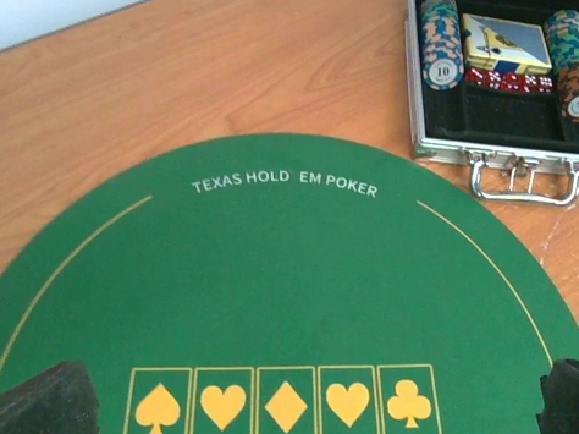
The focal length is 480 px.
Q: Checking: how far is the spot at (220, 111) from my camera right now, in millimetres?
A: 469 mm
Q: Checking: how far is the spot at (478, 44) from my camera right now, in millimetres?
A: 489 mm
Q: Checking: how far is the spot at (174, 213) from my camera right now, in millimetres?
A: 413 mm
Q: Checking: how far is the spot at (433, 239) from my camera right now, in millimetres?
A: 413 mm
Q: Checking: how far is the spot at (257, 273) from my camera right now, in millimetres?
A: 391 mm
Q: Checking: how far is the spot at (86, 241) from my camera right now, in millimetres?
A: 397 mm
